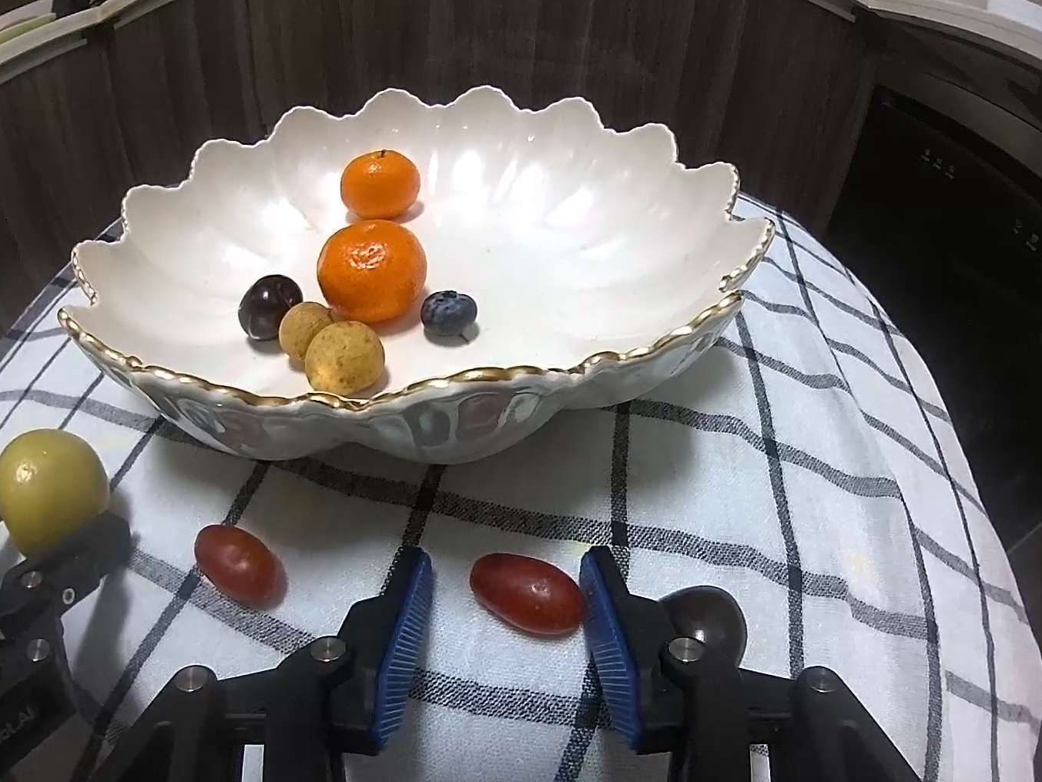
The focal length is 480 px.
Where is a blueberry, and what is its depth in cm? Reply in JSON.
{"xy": [449, 313], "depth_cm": 16.9}
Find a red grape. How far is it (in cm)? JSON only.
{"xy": [527, 595], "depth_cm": 11.2}
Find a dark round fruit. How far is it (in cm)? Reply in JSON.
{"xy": [711, 614], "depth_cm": 10.0}
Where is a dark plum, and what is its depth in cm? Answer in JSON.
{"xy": [269, 307], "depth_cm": 16.1}
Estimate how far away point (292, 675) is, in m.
0.063
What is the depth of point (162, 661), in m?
0.099
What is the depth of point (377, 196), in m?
0.226
